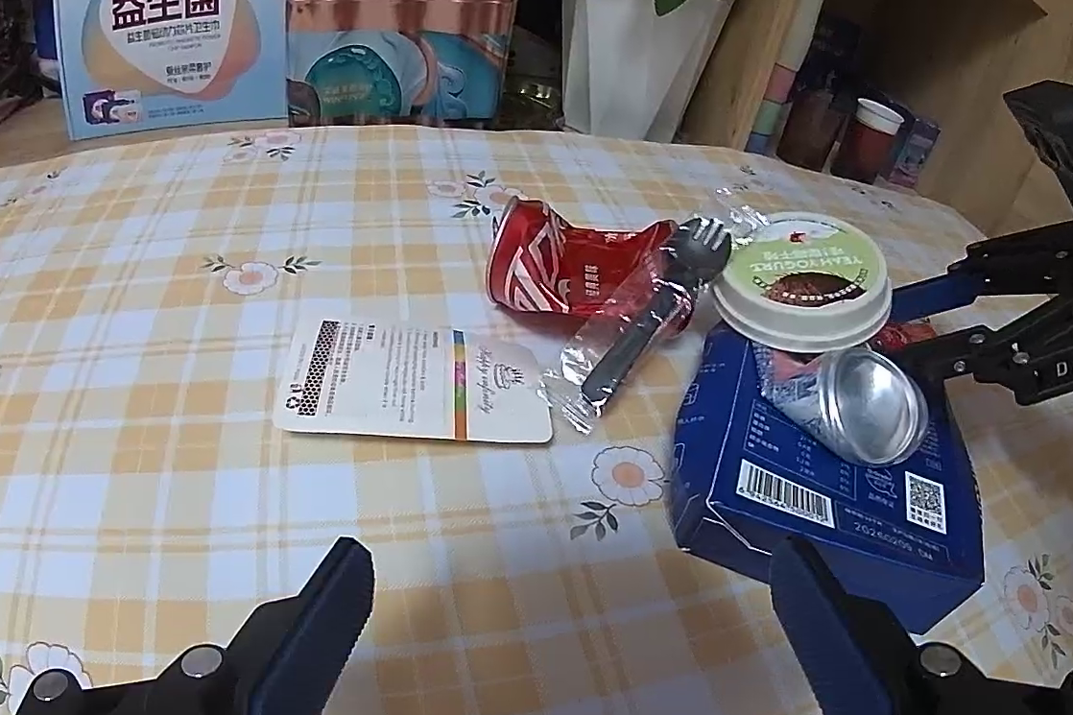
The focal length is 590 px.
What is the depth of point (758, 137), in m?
0.61
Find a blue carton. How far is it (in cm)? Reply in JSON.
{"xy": [899, 533], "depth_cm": 19.1}
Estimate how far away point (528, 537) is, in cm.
21.1
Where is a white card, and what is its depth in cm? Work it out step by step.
Location: (356, 377)
Endpoints: (283, 373), (536, 386)
Size in the image = sqrt((536 - 283)**2 + (386 - 373)**2) = 253 px
Actual size ~ 10.7 cm
Distance from the camera = focal length * actual size / size in the image = 590 * 10.7 / 253 = 25.0 cm
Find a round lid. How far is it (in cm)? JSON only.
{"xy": [809, 286], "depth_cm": 24.6}
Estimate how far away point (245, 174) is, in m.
0.36
